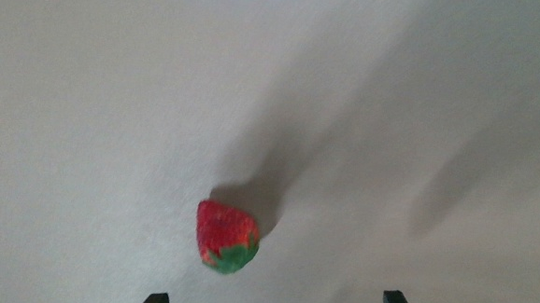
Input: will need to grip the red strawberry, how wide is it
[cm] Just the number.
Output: 3.1
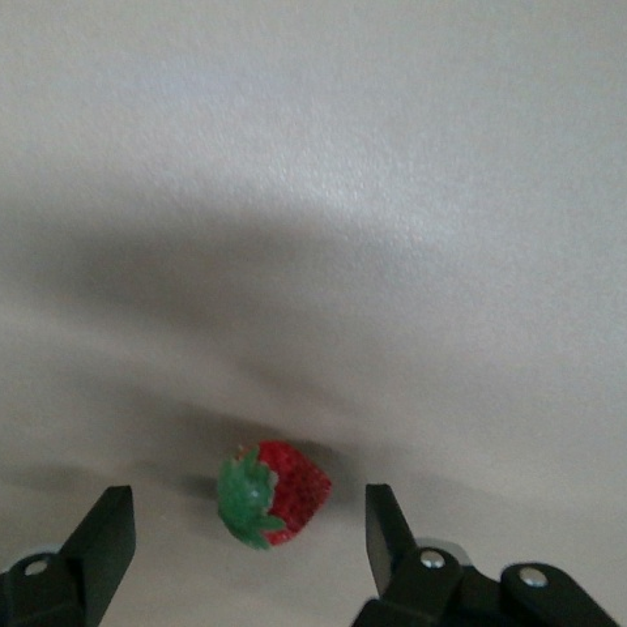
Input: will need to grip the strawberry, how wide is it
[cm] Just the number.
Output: 3.1
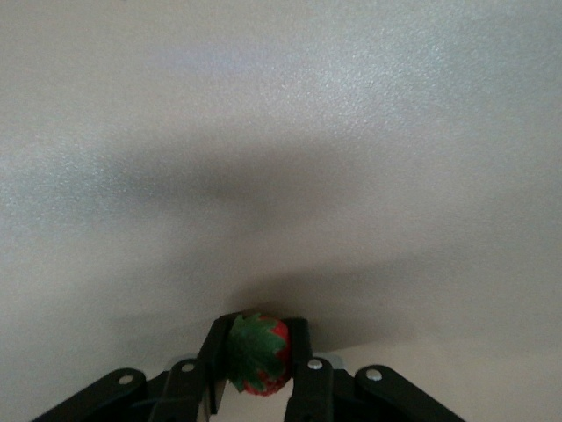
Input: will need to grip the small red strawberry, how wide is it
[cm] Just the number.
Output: 2.5
